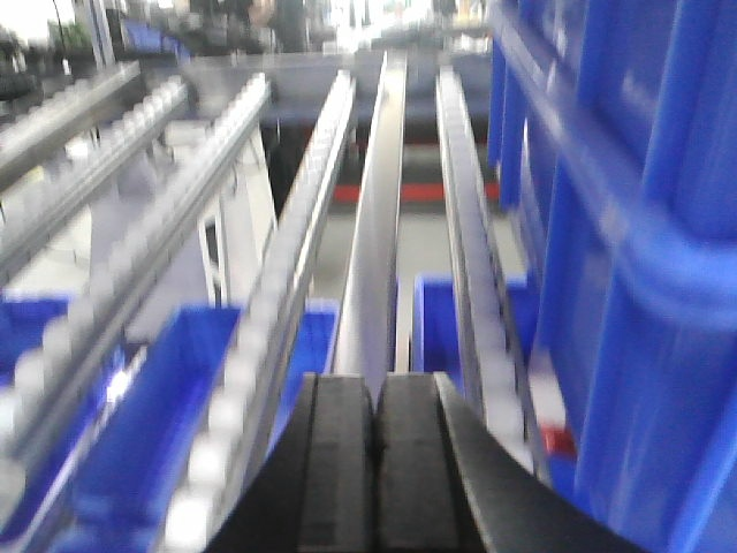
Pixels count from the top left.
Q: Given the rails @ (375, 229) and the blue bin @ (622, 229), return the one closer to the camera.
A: the blue bin
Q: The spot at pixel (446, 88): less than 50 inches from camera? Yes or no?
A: yes
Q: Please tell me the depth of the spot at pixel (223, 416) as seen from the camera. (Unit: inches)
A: 13.5 inches
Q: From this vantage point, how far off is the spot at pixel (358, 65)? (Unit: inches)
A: 35.8 inches
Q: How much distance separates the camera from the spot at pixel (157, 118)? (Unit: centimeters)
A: 86.9 centimeters
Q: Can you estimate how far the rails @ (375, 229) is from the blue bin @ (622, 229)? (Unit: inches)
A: 13.2 inches
